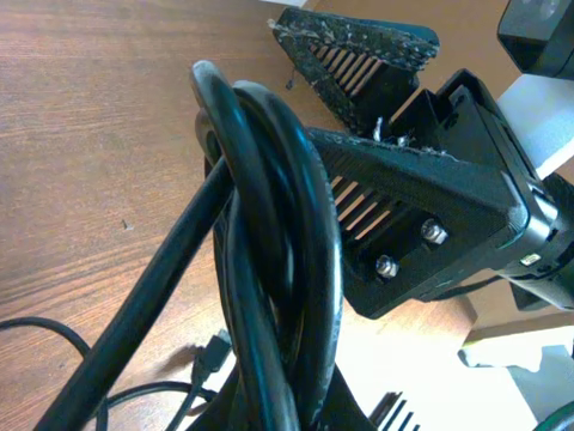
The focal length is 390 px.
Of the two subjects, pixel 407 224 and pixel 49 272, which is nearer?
pixel 407 224

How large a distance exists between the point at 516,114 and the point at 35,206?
16.41 inches

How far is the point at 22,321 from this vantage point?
0.34m

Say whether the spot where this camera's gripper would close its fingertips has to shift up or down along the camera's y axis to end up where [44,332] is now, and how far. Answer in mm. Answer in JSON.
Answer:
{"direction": "down", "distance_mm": 71}

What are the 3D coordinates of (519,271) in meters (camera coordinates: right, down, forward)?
(0.113, 0.027, 0.184)

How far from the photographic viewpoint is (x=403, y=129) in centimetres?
20.8

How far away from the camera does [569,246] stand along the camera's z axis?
0.17 meters

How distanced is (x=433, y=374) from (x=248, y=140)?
2.298 ft

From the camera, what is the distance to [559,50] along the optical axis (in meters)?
0.13

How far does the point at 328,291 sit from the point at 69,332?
378 mm

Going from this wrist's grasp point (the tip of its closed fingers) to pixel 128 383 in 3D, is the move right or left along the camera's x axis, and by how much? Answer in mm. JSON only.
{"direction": "left", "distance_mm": 154}

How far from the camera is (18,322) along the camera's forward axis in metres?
0.34

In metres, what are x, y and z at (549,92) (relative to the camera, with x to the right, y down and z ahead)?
(0.104, -0.048, 0.149)

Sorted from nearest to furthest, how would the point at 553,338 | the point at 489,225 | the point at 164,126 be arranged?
the point at 489,225 < the point at 164,126 < the point at 553,338

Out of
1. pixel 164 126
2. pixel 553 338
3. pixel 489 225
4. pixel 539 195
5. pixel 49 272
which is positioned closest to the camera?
pixel 489 225

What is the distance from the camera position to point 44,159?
0.41m

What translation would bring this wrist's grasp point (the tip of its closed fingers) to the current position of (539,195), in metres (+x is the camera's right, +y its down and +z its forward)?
(0.086, -0.041, 0.036)

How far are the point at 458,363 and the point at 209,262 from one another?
1.714 feet

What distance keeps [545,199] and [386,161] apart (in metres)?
0.07

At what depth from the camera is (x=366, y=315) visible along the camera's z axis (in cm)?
14.3

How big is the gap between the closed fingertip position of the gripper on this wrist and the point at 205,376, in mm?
363

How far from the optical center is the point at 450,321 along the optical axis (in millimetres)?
749

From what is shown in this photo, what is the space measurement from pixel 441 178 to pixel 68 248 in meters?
0.39

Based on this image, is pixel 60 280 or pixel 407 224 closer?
pixel 407 224

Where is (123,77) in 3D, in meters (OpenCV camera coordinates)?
(-0.215, -0.183, 0.517)

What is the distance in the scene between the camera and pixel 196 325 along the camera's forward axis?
44.0 cm

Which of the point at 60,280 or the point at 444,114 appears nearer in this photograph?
the point at 444,114
